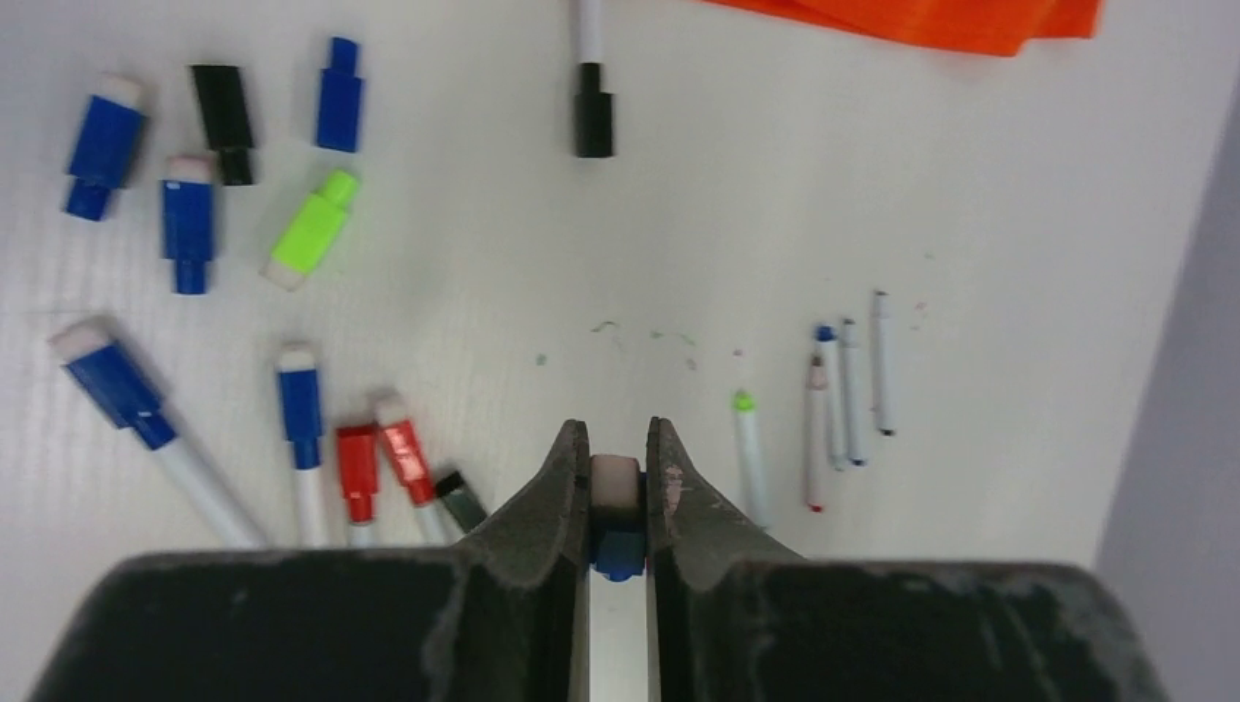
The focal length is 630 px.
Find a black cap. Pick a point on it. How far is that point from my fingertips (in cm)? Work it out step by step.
Where the fingertips would meet: at (622, 431), depth ~ 14.9 cm
Black cap: at (591, 106), depth ~ 23.2 cm
Forward = object depth - fingertip depth = 23.2 - 14.9 = 8.3 cm
Right of the fingertips ~ -1.2 cm
Down from the fingertips ~ -10.9 cm
Straight-line distance = sqrt(forward**2 + right**2 + down**2) = sqrt(8.3**2 + (-1.2)**2 + (-10.9)**2) = 13.8 cm
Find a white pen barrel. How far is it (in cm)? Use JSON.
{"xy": [187, 468], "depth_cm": 20.2}
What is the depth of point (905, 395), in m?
0.370
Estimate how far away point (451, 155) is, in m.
0.223
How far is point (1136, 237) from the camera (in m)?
0.457
